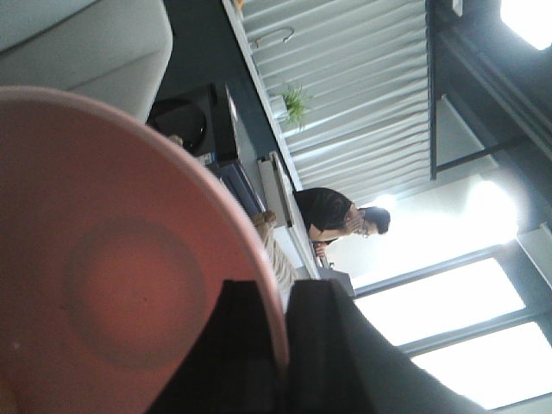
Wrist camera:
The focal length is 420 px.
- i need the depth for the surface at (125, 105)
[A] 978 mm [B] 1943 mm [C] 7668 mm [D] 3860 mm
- [A] 978 mm
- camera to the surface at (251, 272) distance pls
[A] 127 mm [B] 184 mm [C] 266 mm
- [A] 127 mm
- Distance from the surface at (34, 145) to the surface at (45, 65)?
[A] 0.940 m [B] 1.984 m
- [A] 0.940 m
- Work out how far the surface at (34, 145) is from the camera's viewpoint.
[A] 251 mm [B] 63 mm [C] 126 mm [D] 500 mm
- [C] 126 mm
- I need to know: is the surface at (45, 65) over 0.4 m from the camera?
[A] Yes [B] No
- [A] Yes
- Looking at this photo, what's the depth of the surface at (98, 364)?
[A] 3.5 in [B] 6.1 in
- [B] 6.1 in
